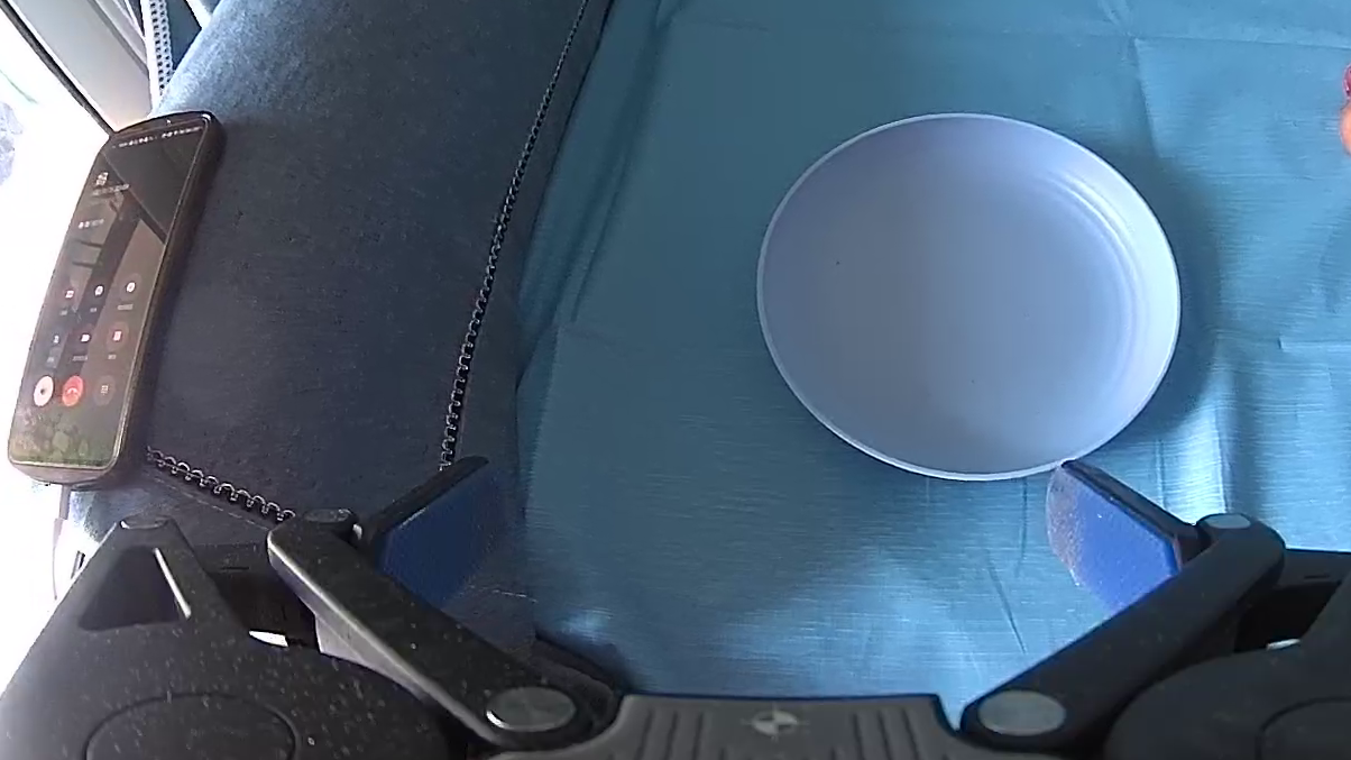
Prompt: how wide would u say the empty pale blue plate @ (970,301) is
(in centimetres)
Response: 19.4 cm

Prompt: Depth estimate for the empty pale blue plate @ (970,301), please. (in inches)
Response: 15.0 in

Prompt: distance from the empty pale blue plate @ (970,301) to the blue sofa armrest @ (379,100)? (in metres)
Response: 0.281 m

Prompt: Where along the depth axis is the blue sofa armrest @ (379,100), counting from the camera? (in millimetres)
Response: 330 mm

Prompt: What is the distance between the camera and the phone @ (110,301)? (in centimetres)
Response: 23.6 cm

